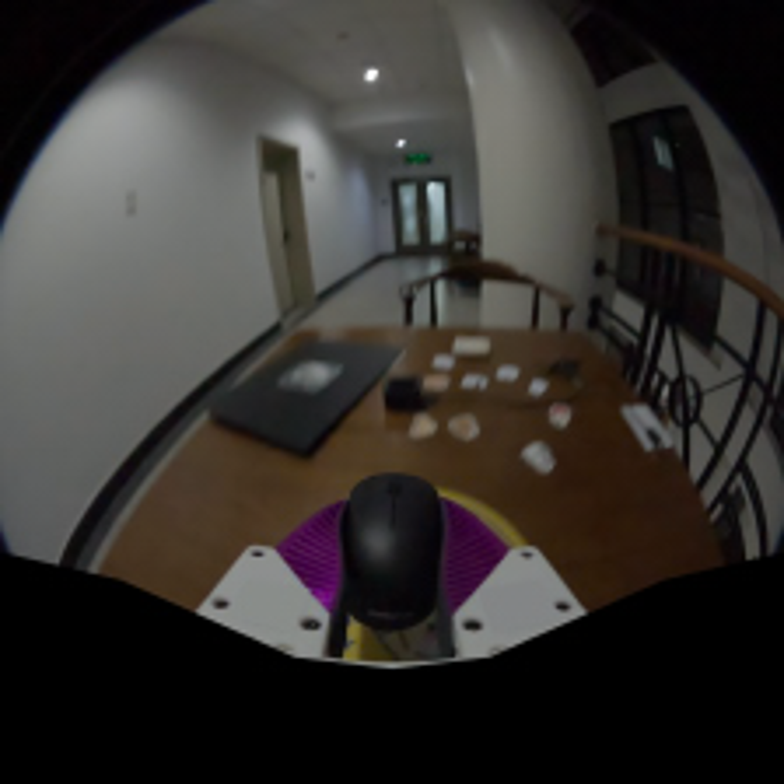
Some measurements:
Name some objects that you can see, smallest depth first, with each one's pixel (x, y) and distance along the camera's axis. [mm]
- small black box: [404, 393], 401 mm
- black laptop: [295, 400], 431 mm
- small white card: [537, 386], 442 mm
- small white card: [509, 372], 485 mm
- small white card: [442, 362], 532 mm
- wooden chair: [477, 271], 1204 mm

